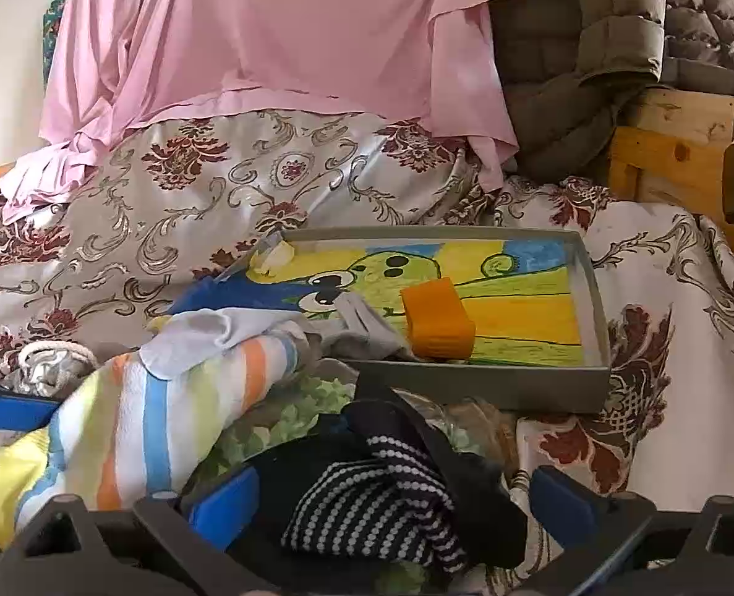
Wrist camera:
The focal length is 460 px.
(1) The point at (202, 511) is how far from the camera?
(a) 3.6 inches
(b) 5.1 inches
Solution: a
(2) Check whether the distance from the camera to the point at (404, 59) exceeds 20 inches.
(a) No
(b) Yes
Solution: b
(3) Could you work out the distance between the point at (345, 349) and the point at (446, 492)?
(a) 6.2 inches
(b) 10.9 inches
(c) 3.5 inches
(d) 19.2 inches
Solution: a
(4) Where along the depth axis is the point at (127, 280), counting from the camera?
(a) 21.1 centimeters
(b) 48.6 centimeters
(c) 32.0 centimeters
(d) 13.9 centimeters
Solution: b
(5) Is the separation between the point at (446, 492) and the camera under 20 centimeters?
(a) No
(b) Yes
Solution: b
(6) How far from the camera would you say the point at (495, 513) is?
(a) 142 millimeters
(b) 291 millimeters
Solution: a
